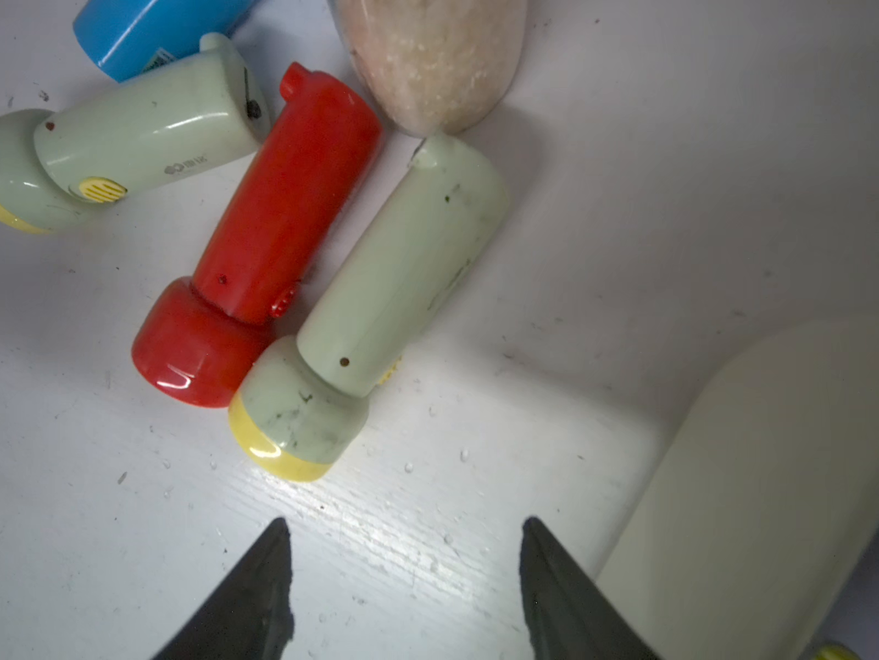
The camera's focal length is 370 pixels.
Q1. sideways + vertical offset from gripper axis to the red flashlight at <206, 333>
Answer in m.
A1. You'd move 0.074 m left and 0.026 m up.

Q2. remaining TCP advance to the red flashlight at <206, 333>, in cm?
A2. The red flashlight at <206, 333> is 5.6 cm ahead.

